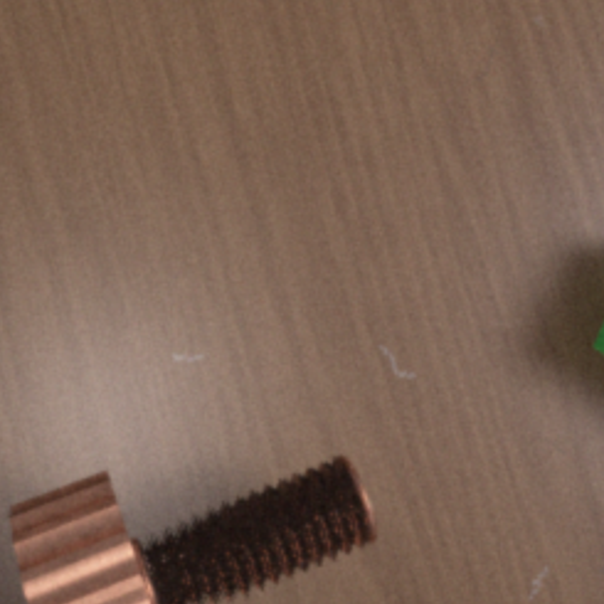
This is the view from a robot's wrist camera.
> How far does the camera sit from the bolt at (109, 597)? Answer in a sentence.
I'd estimate 6.1 inches.
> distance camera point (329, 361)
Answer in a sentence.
That's 8.0 inches.
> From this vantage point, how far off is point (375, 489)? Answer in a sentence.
I'd estimate 8.0 inches.
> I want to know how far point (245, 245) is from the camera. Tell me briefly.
Close to 7.9 inches.
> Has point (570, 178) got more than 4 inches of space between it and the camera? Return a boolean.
True
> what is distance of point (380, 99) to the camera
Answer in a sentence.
I'd estimate 8.2 inches.
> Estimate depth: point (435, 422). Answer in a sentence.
Its depth is about 8.1 inches.
